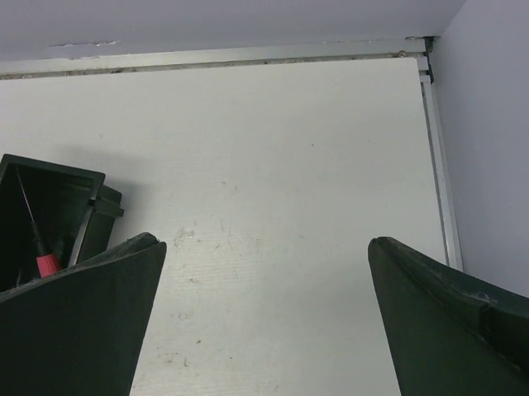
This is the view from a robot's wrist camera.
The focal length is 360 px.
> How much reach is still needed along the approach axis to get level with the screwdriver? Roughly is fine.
13 centimeters
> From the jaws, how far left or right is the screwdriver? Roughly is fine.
26 centimeters left
